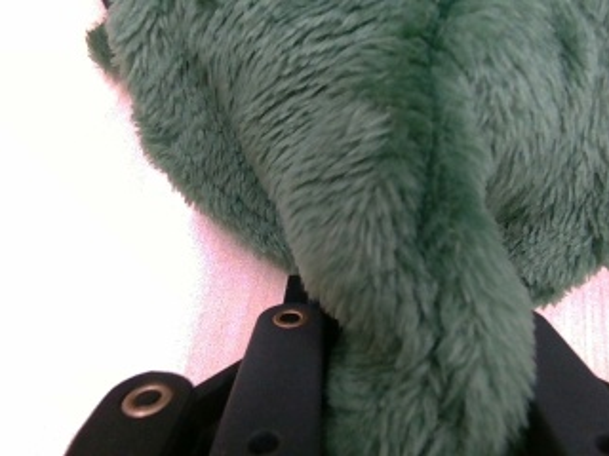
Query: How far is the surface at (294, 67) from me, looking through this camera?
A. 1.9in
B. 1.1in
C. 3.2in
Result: C
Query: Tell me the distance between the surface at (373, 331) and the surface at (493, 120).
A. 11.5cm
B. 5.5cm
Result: B
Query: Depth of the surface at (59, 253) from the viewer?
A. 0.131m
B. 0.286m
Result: A
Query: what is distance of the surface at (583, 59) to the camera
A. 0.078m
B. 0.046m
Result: A
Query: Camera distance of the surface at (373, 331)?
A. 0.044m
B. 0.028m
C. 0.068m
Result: C
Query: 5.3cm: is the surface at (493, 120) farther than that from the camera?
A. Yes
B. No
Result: A
